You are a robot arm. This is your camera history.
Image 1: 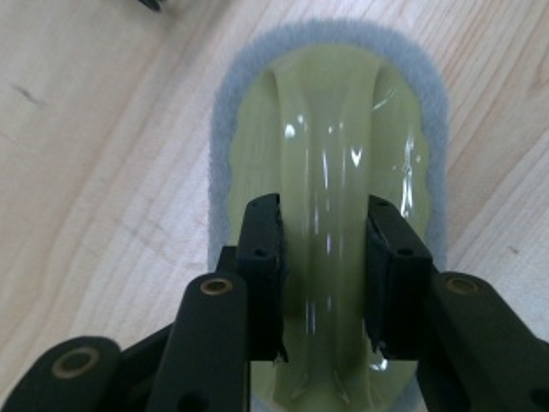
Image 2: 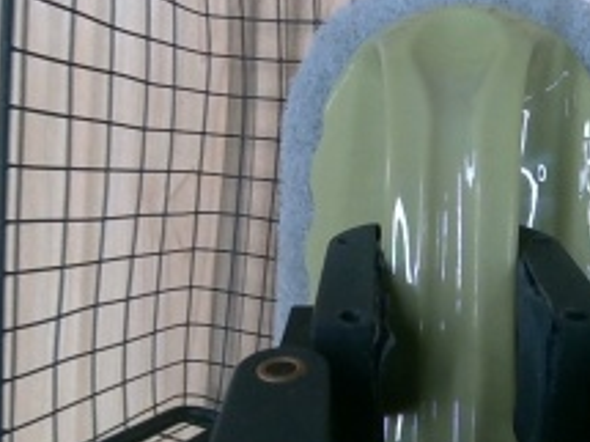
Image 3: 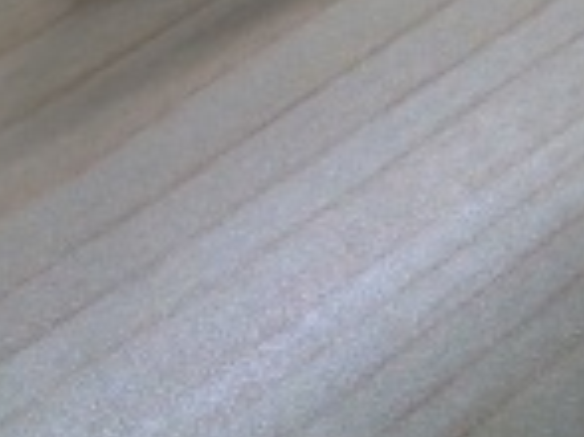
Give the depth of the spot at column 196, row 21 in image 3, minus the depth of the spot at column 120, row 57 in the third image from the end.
-38 mm
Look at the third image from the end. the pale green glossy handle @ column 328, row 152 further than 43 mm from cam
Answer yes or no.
yes
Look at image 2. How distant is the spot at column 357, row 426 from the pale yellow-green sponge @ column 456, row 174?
40 mm
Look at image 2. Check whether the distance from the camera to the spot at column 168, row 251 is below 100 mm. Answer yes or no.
no
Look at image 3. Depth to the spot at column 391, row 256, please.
109 mm
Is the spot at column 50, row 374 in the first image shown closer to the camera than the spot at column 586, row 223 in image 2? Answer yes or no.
yes
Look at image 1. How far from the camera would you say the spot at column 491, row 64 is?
138 mm
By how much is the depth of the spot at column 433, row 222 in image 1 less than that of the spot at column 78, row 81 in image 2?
97 mm
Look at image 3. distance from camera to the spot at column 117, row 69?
116 mm
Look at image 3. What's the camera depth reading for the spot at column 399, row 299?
107 mm
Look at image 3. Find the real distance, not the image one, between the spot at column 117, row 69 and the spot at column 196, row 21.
14 mm
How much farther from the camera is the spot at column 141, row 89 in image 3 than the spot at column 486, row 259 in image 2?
28 mm
